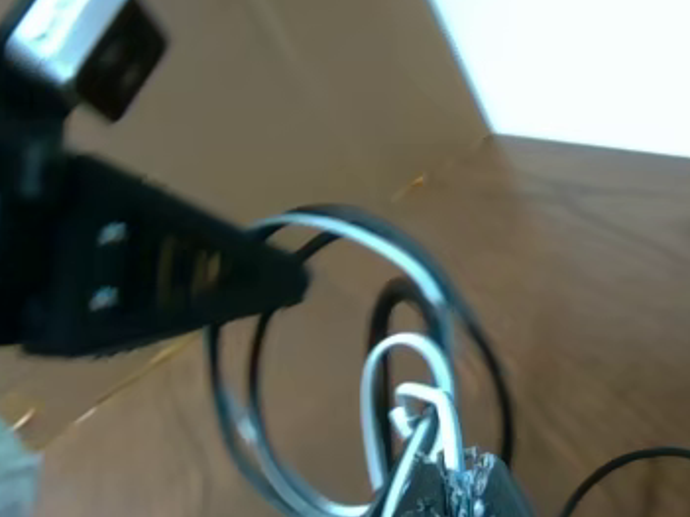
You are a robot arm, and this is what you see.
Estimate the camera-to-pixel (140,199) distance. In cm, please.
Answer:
22.1 cm.
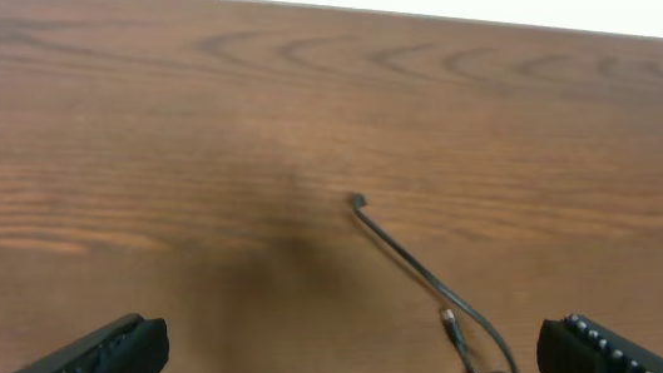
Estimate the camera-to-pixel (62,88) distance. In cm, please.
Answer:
40.6 cm.
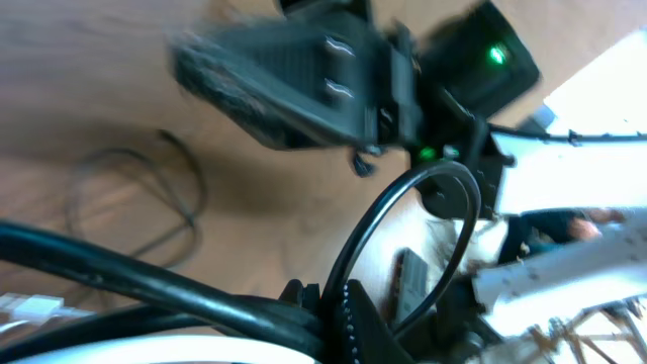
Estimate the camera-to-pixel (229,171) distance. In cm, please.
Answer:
50.9 cm.
